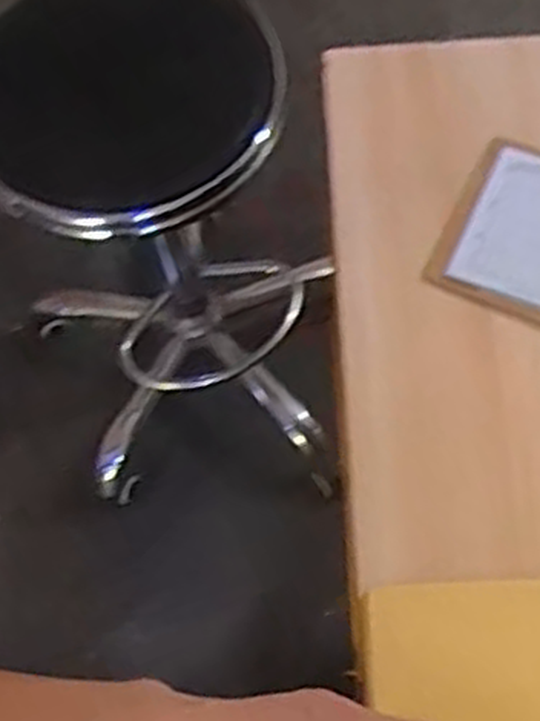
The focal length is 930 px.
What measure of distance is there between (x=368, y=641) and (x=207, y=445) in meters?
0.910

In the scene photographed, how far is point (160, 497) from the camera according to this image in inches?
58.74

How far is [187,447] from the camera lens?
4.874 feet

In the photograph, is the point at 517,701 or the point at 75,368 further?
the point at 75,368

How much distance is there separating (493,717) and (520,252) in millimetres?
349

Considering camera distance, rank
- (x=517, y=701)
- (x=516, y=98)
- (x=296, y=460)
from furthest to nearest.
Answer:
(x=296, y=460) > (x=516, y=98) > (x=517, y=701)

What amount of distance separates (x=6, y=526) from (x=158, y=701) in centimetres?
114.4

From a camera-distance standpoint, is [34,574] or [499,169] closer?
[499,169]

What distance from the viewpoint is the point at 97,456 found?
1488 millimetres

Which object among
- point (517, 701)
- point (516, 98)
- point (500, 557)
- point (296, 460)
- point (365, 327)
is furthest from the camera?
point (296, 460)

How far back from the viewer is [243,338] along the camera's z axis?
149.5 cm

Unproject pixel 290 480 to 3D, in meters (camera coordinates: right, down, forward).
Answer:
(0.033, 0.193, 1.476)

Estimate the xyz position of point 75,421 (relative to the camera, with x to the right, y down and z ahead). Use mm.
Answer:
(-313, 102, 1545)

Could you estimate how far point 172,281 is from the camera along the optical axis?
1.373 m

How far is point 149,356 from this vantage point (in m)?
1.464

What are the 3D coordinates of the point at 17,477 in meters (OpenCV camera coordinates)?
(-0.405, 0.193, 1.527)

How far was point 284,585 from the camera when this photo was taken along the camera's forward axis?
1463 mm

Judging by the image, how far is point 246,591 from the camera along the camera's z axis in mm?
1469

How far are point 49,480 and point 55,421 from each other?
111 mm

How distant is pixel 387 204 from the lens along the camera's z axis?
74.6cm

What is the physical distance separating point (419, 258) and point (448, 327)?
6.0 cm

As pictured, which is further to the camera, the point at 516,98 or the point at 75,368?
the point at 75,368

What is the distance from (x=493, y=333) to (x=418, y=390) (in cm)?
7.6
